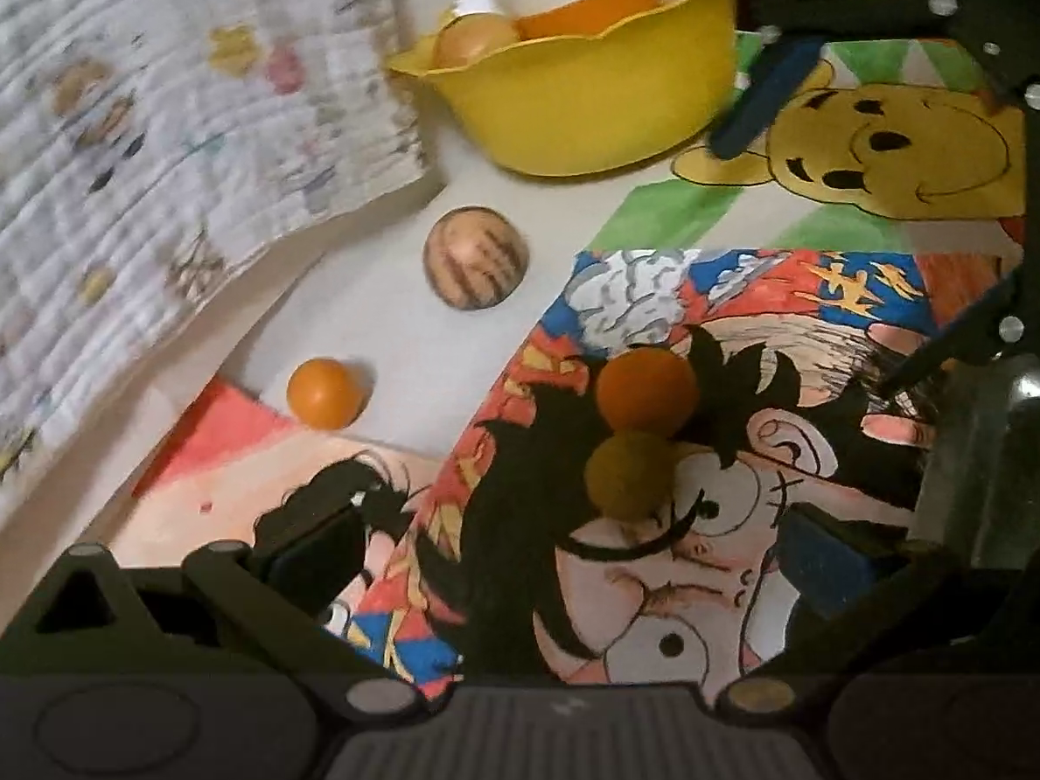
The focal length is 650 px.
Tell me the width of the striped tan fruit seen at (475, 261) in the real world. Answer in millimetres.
about 50 millimetres

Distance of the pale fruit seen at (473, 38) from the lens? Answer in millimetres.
about 325 millimetres

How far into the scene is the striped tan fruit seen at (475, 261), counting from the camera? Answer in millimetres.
about 292 millimetres

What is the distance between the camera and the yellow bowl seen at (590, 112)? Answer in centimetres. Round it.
about 31 centimetres

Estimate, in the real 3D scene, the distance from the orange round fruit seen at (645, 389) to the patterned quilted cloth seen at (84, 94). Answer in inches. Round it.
about 10 inches

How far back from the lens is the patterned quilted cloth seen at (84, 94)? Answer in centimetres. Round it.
about 20 centimetres

